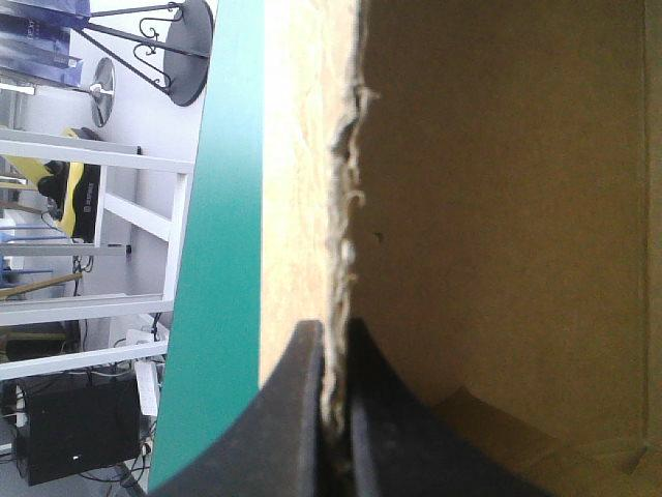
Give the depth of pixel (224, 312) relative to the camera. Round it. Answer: 0.5 m
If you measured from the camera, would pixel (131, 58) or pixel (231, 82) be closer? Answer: Pixel (231, 82)
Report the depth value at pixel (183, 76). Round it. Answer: 2.9 m
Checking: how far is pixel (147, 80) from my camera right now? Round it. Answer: 3.0 m
